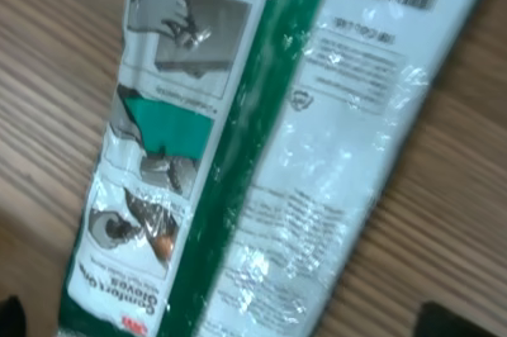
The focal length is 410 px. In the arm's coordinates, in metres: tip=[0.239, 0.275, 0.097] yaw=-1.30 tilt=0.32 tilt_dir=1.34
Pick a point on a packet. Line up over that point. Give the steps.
Packet: at (269, 96)
Going straight down, the gripper lands at: (279, 192)
Offset right in the image ≈ -0.005 m
Offset up in the image ≈ 0.042 m
Image right, in the arm's axes = (cos(yaw), sin(yaw)) = (cos(-1.30), sin(-1.30)) = (0.267, -0.964)
Image up, in the arm's axes = (-sin(yaw), cos(yaw)) = (0.964, 0.267)
Move = offset right × image right + offset up × image up = -0.005 × (0.267, -0.964) + 0.042 × (0.964, 0.267) = (0.039, 0.016) m
New position = tip + move = (0.239, 0.275) + (0.039, 0.016) = (0.278, 0.291) m
Distance to move = √(0.039² + 0.016²) = 0.042 m
Lined up before moving (within 0.02 m)? 0.042 ≥ 0.02, so no
